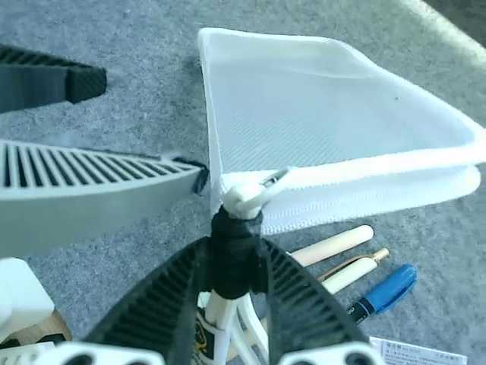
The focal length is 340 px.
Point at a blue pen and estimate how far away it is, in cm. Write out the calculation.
Pixel: (387, 289)
Endpoints: (376, 284), (392, 304)
Apparent size = sqrt((392 - 376)**2 + (304 - 284)**2) = 26 px
True size ~ 1.7 cm
Distance from the camera = focal length * true size / apparent size = 340 * 1.7 / 26 = 22.2 cm
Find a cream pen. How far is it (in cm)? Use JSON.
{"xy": [334, 245], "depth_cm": 23.8}
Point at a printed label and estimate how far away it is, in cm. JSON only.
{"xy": [414, 353], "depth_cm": 20.9}
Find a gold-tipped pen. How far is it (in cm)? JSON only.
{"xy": [353, 269], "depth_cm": 23.1}
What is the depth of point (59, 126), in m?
0.28
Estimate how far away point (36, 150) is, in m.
0.09
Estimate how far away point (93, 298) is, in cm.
22.9
